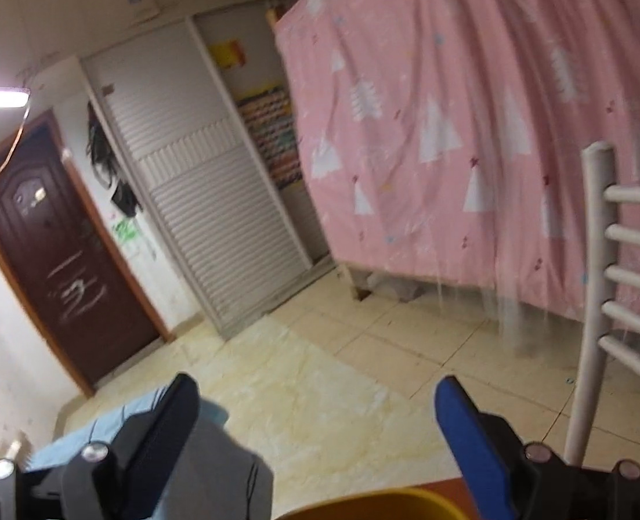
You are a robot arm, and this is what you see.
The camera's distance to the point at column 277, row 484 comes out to 1.02 m.
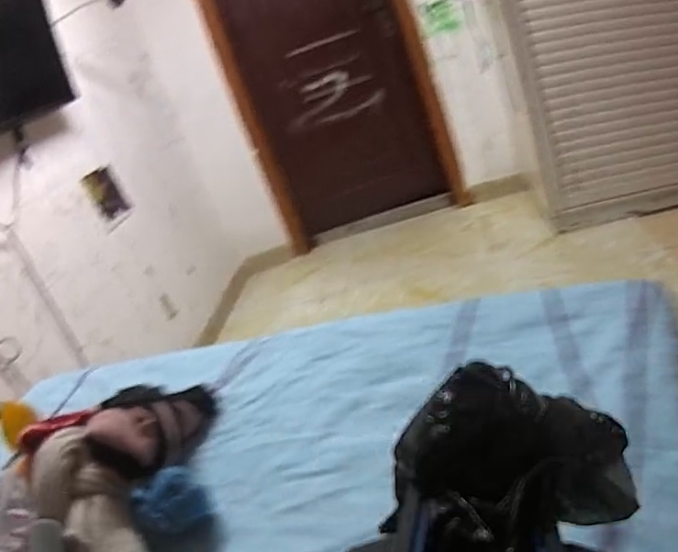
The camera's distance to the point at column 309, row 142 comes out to 2.72 m.
